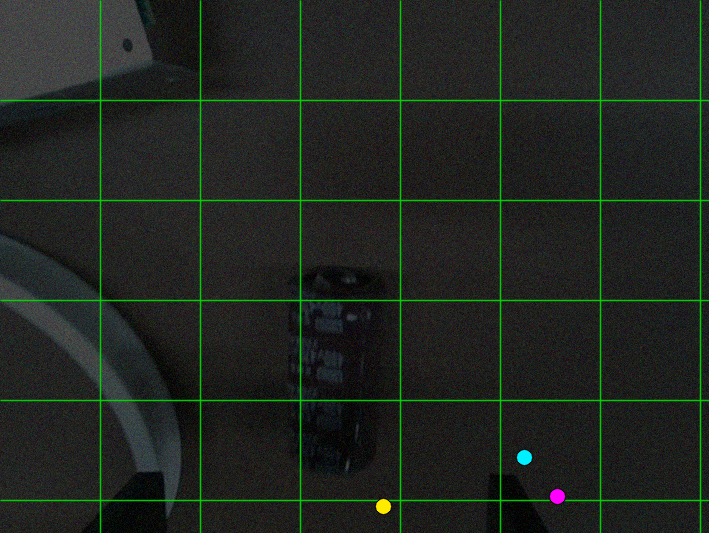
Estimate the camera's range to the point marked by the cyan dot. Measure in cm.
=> Roughly 20.1 cm
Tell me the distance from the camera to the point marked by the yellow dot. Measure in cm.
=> Roughly 20.8 cm
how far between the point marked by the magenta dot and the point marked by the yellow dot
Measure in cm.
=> Roughly 6.7 cm
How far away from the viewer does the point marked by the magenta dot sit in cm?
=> Roughly 20.5 cm
